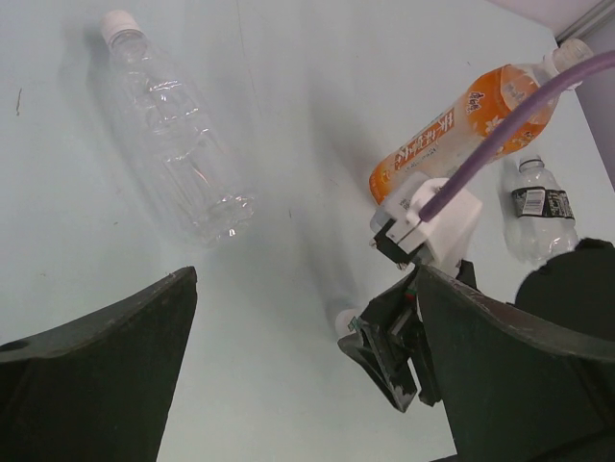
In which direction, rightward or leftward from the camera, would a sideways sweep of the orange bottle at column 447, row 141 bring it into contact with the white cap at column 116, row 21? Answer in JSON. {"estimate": "leftward"}
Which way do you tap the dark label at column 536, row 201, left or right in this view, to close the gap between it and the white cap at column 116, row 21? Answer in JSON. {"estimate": "left"}
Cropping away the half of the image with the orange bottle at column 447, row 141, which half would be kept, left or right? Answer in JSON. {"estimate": "left"}
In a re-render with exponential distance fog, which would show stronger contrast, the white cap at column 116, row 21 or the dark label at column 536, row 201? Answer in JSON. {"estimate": "the white cap"}
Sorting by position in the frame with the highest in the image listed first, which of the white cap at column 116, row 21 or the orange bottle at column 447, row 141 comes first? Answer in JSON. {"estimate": "the white cap"}
